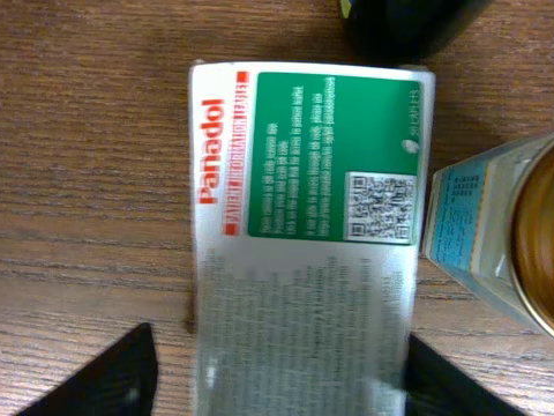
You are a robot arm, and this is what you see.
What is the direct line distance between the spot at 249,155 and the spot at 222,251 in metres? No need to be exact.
About 0.02 m.
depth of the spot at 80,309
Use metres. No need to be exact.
About 0.11 m.
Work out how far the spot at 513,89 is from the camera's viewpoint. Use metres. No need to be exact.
About 0.10 m.
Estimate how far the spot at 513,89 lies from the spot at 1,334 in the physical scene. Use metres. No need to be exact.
About 0.16 m.
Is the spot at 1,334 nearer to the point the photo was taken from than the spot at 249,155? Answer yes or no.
No.
